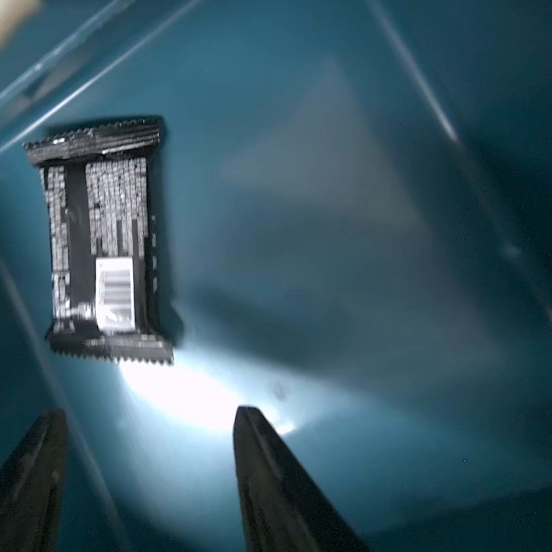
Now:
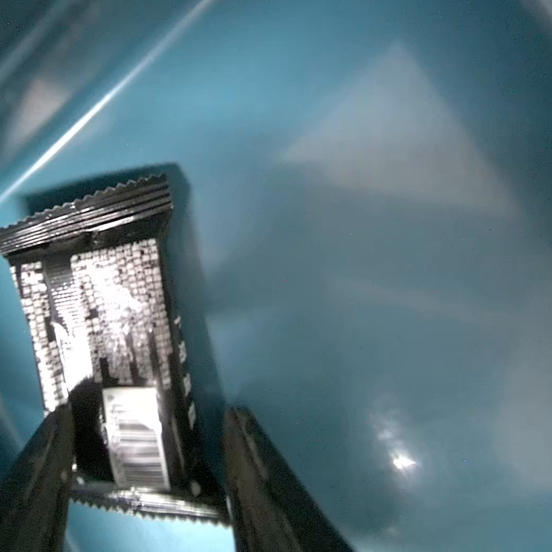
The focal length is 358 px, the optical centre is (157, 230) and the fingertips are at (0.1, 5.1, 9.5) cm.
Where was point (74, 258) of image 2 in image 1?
[88, 165]
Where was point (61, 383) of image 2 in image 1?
[66, 253]
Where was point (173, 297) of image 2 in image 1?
[152, 203]
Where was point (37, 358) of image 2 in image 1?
[52, 234]
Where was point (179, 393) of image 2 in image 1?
[148, 265]
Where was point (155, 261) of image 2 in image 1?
[144, 173]
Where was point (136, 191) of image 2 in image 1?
[135, 128]
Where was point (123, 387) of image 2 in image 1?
[111, 257]
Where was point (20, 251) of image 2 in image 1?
[48, 161]
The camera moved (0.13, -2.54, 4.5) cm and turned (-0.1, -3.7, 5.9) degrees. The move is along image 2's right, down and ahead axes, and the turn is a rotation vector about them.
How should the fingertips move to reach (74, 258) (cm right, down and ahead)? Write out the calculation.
Same point in image 1: (88, 165)
Lens distortion: small, but non-square pixels can throw off triangulation
Depth by eye ≈ 9.6 cm
Right of the camera = (x - centre x) · depth / focal length = (74 - 157) · 9.6 / 358 = -2.2 cm
Down from the camera = (y - centre y) · depth / focal length = (258 - 230) · 9.6 / 358 = 0.8 cm
Offset = (right, down, depth) - fingertips = (-2.2, 0.8, 9.6) - (0.1, 5.1, 9.5) = (-2.3, -4.3, 0.1) cm
If I closed now, would that point be between the fingertips? no
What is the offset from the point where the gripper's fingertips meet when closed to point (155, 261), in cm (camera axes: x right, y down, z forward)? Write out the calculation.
Same point in image 1: (144, 173)
Lens distortion: small, but non-square pixels can throw off triangulation
Depth by eye ≈ 9.0 cm
Right of the camera = (x - centre x) · depth / focal length = (155 - 157) · 9.0 / 358 = -0.1 cm
Down from the camera = (y - centre y) · depth / focal length = (261 - 230) · 9.0 / 358 = 0.8 cm
Offset = (right, down, depth) - fingertips = (-0.1, 0.8, 9.0) - (0.1, 5.1, 9.5) = (-0.2, -4.3, -0.5) cm
If I closed now, would that point be between the fingertips? no
